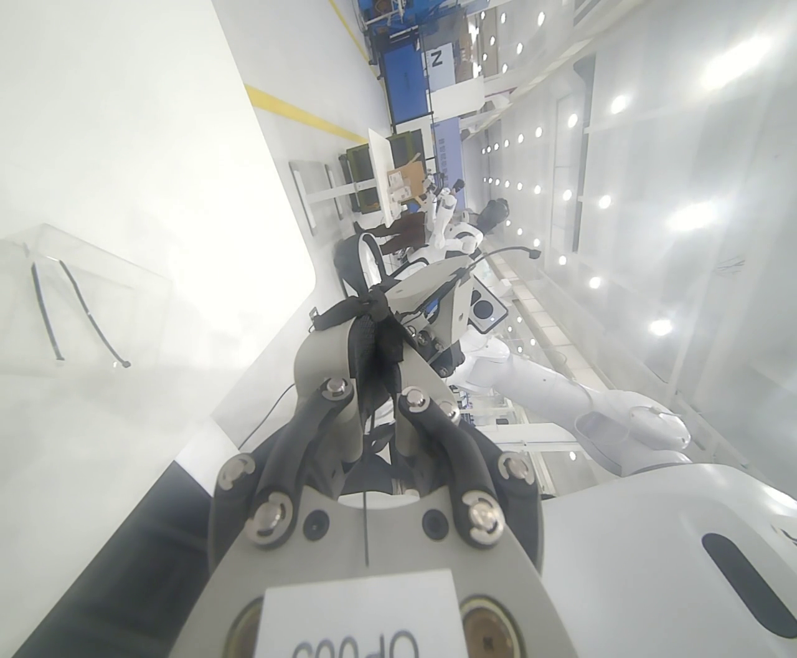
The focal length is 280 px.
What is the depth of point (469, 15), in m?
4.736
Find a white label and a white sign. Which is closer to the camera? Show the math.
White label: pixel (358, 613), depth ≈ 4.7 cm
White sign: pixel (438, 59), depth ≈ 496.4 cm
Compare the depths: 4.7 < 496.4
Closer to the camera: white label
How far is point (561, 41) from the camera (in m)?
4.462
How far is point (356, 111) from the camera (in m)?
3.698
